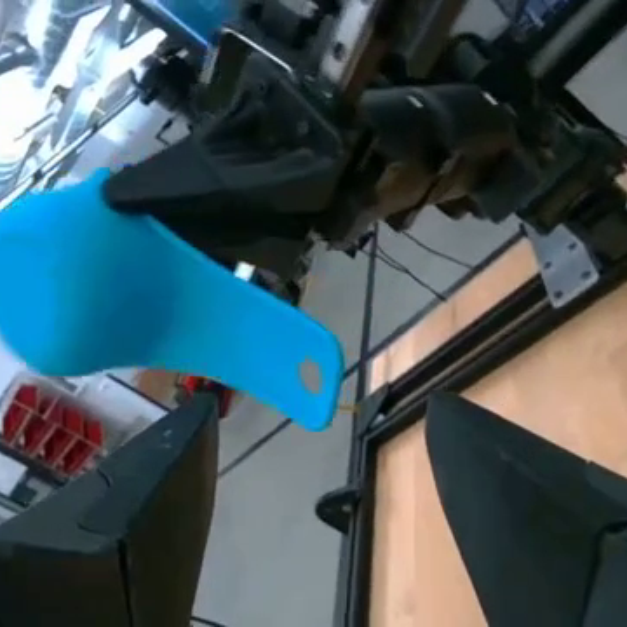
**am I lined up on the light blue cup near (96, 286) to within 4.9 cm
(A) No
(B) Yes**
A

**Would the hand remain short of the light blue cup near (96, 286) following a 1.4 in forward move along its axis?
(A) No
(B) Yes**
B

